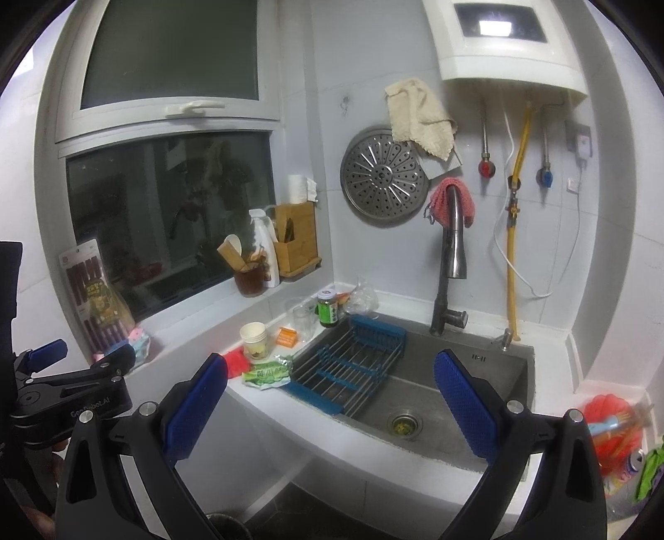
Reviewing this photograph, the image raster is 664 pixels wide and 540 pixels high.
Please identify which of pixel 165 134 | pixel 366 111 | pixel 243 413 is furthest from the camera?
pixel 243 413

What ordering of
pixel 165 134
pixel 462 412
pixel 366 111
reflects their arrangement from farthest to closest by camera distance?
pixel 366 111
pixel 165 134
pixel 462 412

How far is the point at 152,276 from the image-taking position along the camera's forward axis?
616 millimetres

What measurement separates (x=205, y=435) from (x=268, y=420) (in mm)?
328

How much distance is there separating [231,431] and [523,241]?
43.69 inches

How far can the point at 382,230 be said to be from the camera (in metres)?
0.845

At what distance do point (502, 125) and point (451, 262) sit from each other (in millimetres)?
447

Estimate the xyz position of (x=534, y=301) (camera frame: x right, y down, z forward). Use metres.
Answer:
(0.624, 0.060, 0.600)

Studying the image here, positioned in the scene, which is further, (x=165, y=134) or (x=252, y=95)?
(x=252, y=95)

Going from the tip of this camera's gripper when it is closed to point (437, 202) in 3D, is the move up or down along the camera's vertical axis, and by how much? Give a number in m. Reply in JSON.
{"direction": "up", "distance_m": 0.213}

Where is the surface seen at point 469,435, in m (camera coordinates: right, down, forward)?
(0.052, 0.057, 0.073)

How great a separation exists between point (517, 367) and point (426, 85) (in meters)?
0.848

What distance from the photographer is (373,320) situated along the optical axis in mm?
828

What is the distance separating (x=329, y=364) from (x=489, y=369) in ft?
1.634

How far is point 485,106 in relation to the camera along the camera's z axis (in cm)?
47.2

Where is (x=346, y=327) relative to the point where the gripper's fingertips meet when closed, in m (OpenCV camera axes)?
(0.051, 0.116, 0.723)

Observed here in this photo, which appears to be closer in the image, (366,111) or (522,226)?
(522,226)

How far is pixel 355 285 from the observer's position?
1006 mm

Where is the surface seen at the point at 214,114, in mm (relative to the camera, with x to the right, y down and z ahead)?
(-364, -522, 607)

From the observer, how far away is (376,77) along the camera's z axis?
0.614 metres

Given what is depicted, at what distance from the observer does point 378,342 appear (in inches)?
32.39

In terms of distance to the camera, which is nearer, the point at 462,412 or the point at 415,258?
the point at 462,412

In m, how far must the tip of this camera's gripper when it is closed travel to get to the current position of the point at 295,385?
0.525

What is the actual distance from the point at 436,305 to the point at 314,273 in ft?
1.510

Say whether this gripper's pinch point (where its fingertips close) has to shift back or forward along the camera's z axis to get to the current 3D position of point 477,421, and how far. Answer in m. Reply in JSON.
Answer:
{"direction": "back", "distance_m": 0.060}

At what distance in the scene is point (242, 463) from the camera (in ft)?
2.581

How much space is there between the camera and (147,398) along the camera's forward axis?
483 millimetres
